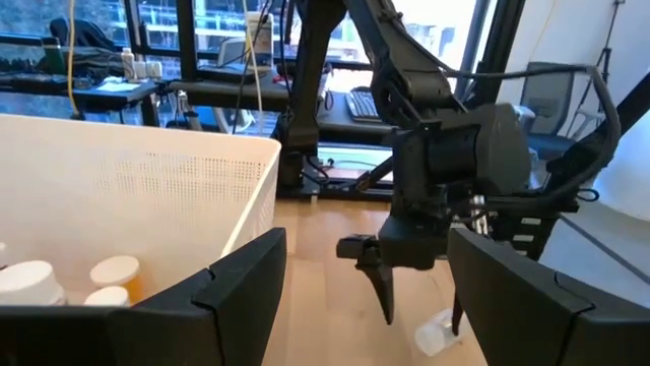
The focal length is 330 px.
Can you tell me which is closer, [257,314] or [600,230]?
[257,314]

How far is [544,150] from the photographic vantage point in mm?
2605

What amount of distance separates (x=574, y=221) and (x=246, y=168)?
307.9 centimetres

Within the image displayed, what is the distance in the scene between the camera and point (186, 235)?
37.2cm

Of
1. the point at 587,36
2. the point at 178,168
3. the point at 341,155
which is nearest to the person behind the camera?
the point at 178,168

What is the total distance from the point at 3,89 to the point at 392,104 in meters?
2.186

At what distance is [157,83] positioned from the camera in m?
2.014

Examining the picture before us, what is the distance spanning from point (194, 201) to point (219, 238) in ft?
0.167

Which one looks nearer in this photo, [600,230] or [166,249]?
[166,249]

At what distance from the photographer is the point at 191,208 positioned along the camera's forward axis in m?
0.359

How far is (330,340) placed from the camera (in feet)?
1.271

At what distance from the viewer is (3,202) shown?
35.6 cm

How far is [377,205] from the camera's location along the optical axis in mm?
701

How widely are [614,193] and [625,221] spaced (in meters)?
0.306

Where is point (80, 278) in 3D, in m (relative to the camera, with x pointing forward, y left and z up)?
(0.393, 0.299, -0.110)

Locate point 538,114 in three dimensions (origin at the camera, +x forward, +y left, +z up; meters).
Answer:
(2.851, -1.844, 0.631)

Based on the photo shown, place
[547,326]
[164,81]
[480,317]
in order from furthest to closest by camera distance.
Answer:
[164,81], [480,317], [547,326]

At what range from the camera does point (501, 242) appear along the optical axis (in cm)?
74.9

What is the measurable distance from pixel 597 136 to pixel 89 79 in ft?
7.404

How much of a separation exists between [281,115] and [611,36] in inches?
154.60

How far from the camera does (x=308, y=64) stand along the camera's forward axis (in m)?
0.557

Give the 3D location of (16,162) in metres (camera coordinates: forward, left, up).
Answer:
(0.339, 0.325, 0.025)

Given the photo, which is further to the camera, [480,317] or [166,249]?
[166,249]
